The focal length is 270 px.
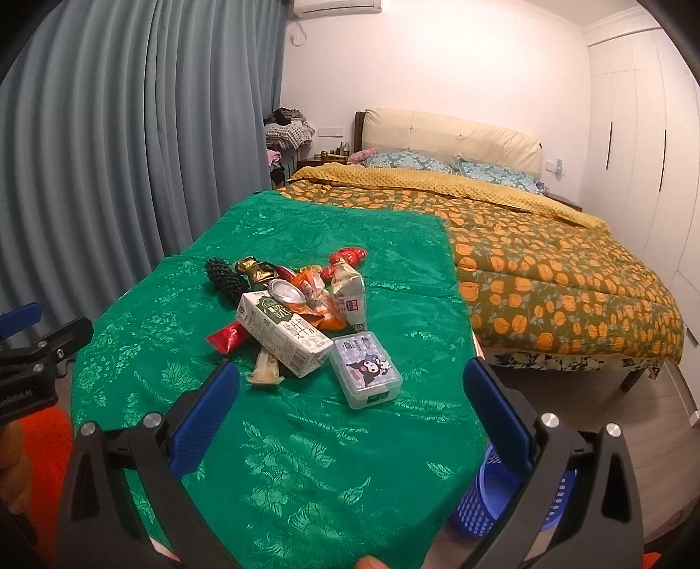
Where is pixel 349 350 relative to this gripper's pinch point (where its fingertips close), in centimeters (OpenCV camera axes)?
(-0.1, 3.5, 18.0)

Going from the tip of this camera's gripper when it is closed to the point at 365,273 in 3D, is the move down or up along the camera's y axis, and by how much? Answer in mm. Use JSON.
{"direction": "up", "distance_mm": 67}

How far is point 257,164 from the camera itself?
1837 millimetres

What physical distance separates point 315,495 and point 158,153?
1.618 m

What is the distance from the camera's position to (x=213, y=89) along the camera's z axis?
1.267 m

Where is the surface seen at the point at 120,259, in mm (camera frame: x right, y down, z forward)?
(-1175, -150, 1004)

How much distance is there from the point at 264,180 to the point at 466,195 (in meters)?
1.545

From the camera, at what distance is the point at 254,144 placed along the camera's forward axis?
174.2 centimetres

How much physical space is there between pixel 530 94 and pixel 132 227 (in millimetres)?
3201

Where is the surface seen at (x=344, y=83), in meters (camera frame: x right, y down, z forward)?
(-0.053, -1.954, 2.023)

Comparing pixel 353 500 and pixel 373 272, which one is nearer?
pixel 353 500

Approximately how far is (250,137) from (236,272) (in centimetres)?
175.9

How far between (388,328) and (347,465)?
0.702ft

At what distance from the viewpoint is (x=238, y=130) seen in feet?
5.149

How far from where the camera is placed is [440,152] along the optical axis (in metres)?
1.993

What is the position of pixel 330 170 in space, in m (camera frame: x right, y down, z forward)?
(-0.093, -0.578, 1.228)

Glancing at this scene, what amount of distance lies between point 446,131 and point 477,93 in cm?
54.9

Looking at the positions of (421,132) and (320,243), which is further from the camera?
(421,132)

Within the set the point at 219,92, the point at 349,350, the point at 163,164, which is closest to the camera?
the point at 349,350

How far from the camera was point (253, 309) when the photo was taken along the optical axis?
305 mm

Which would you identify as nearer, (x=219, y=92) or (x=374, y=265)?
(x=374, y=265)

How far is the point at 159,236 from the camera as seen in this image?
127.4 cm

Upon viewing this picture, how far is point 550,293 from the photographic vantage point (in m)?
0.546

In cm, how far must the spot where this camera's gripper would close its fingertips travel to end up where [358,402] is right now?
16.0

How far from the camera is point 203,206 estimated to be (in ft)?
5.150

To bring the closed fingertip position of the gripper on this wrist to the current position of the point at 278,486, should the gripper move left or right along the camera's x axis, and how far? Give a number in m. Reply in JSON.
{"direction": "left", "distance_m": 0.066}

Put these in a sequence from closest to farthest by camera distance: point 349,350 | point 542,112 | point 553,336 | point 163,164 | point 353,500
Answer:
point 353,500
point 349,350
point 553,336
point 163,164
point 542,112
